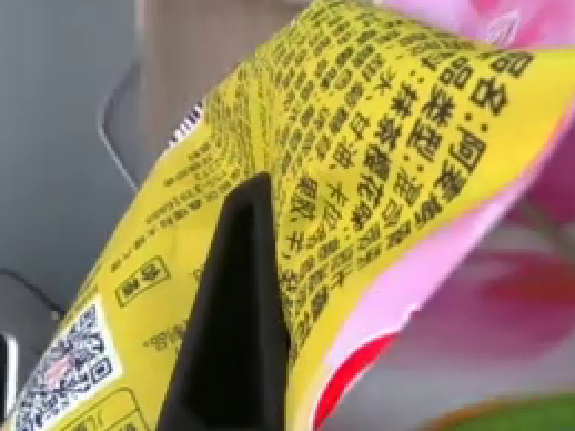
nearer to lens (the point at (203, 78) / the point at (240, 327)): The point at (240, 327)
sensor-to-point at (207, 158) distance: 12.8 cm
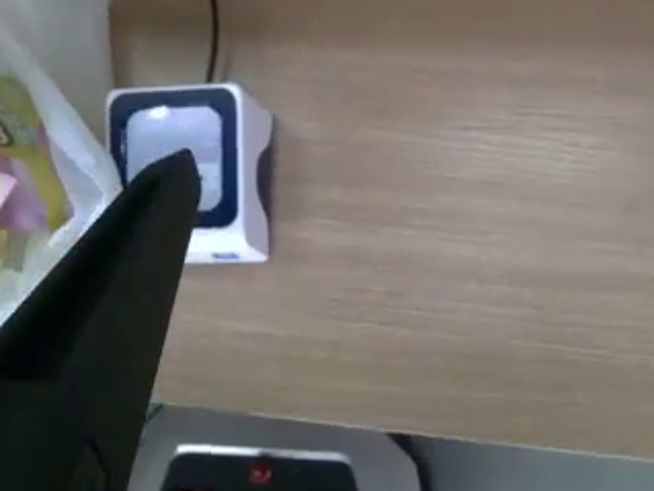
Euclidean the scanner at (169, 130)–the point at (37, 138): 7.7 cm
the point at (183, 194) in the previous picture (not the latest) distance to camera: 12.5 cm
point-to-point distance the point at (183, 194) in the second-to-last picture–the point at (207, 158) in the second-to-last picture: 0.8 cm
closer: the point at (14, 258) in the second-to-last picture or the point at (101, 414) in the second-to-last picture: The point at (101, 414) in the second-to-last picture
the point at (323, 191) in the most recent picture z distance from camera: 48.7 cm
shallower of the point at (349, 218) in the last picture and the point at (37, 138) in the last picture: The point at (37, 138) in the last picture
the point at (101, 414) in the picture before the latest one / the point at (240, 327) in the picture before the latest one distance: 2.7 cm
